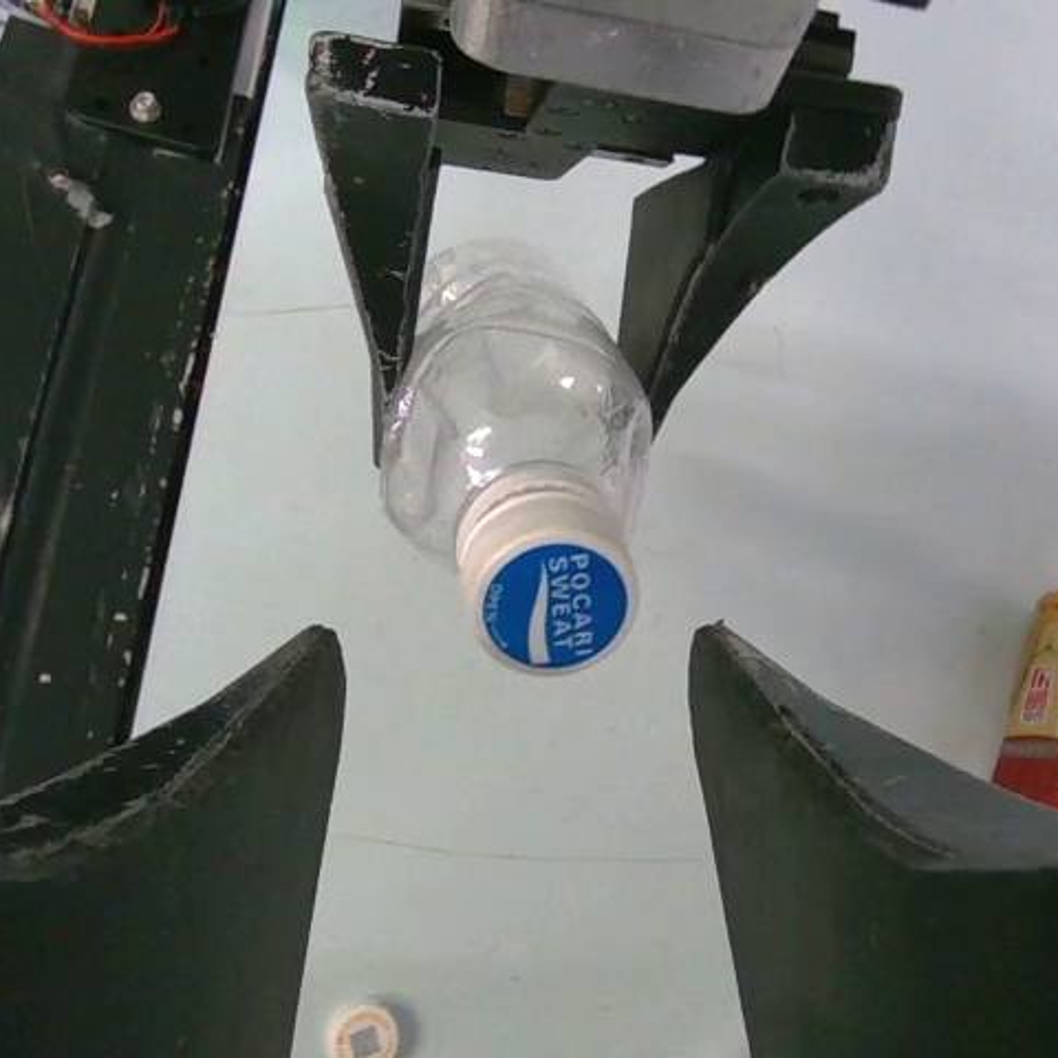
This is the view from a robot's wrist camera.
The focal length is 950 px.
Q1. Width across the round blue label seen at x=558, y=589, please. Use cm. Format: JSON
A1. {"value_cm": 2.4}

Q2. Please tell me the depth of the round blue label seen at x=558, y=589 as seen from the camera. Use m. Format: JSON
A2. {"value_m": 0.158}

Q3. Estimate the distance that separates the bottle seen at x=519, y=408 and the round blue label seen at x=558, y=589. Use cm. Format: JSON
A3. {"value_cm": 4.7}

